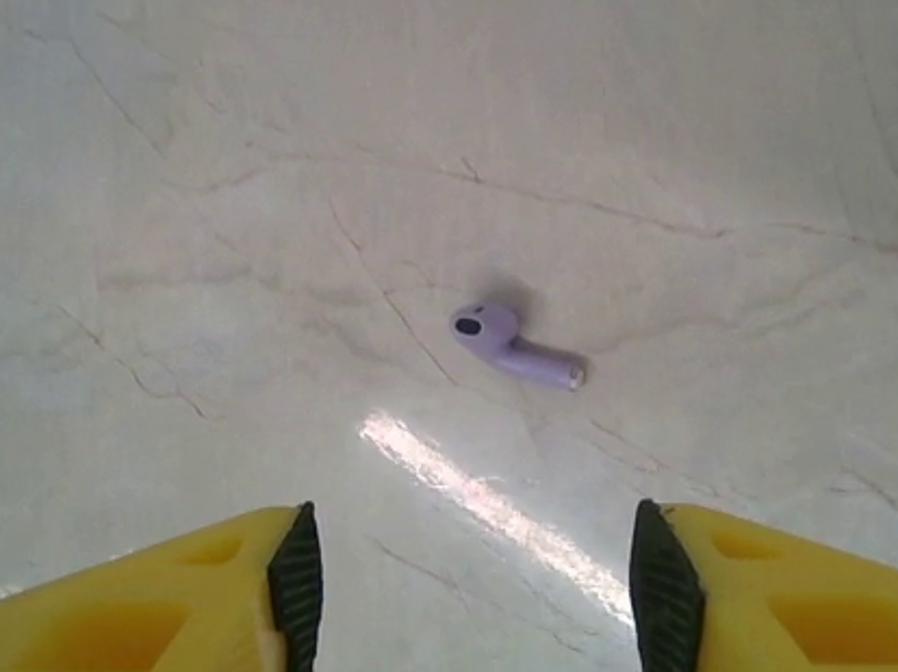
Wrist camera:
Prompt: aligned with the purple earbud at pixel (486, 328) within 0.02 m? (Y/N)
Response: N

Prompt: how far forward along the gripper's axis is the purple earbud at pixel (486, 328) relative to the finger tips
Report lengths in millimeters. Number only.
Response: 95

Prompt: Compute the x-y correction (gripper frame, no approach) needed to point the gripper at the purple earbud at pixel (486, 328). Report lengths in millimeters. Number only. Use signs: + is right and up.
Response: (4, -33)

